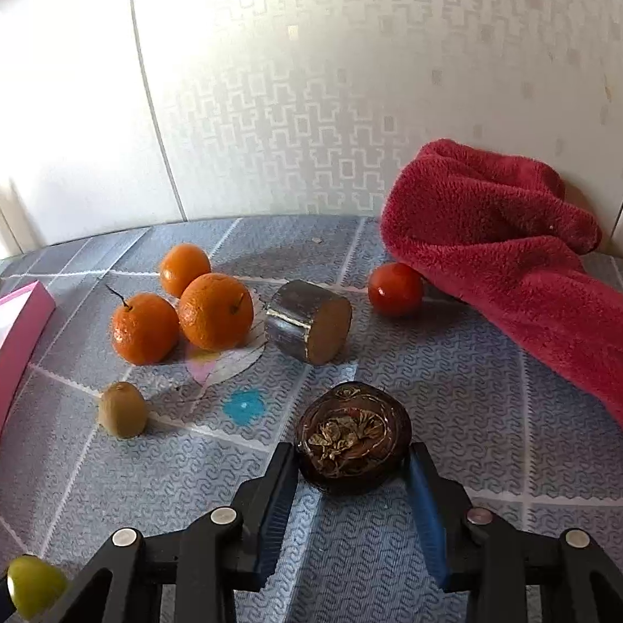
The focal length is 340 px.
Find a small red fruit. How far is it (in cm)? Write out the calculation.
Position in the image: (395, 285)
Edges: (367, 289), (422, 289)
Size in the image = 422 − 367 = 55 px
Real size ≈ 2.8 cm
Depth = focal length × real size ÷ size in the image = 340 × 2.8 ÷ 55 = 17.3 cm
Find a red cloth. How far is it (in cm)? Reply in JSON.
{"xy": [488, 225], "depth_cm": 14.1}
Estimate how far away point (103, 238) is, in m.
0.28
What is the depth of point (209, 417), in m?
0.15
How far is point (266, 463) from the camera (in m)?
0.13
